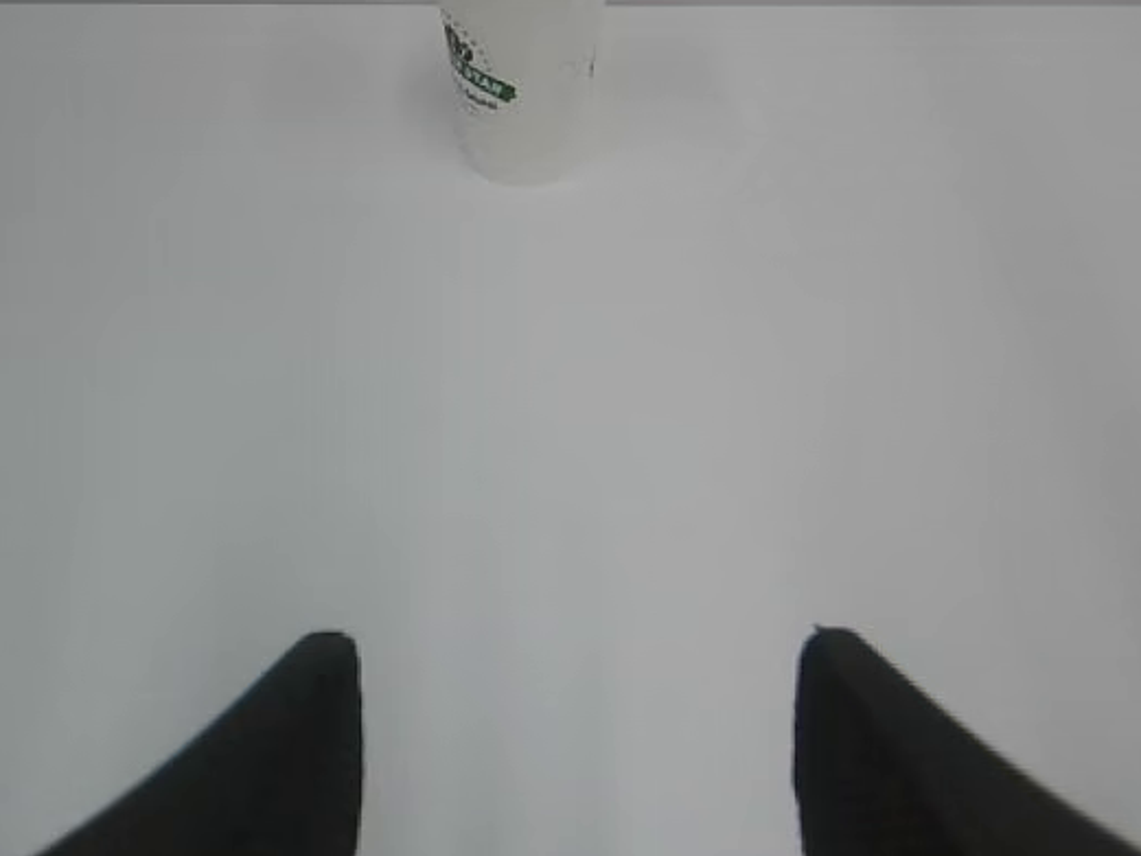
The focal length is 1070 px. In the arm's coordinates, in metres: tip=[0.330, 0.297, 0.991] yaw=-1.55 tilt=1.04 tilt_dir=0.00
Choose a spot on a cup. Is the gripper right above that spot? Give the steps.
Cup: pixel (522, 51)
Where the gripper would land: below the image
Error right in the image ~ -0.015 m
Error up in the image ~ 0.372 m
Image right, in the arm's axes = (cos(yaw), sin(yaw)) = (cos(-1.55), sin(-1.55)) = (0.021, -1.000)
Image up, in the arm's axes = (-sin(yaw), cos(yaw)) = (1.000, 0.021)
Move = error right * image right + error up * image up = -0.015 * (0.021, -1.000) + 0.372 * (1.000, 0.021) = (0.372, 0.023) m
New position = tip + move = (0.330, 0.297) + (0.372, 0.023) = (0.702, 0.320) m
Distance to move = sqrt(0.372**2 + 0.023**2) = 0.373 m
Lined up (within 0.02 m)? 0.373 >= 0.02, so no
